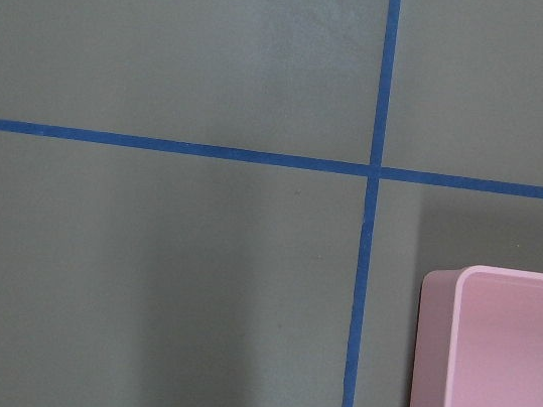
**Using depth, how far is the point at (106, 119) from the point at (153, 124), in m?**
0.042 m.

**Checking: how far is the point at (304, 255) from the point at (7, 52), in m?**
0.316 m.

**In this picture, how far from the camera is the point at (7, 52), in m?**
0.414 m.

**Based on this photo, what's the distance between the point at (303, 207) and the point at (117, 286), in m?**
0.171 m.

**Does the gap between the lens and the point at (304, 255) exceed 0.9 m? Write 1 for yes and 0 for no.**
0

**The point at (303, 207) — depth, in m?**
0.395 m.

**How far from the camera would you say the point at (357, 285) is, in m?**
0.389 m.

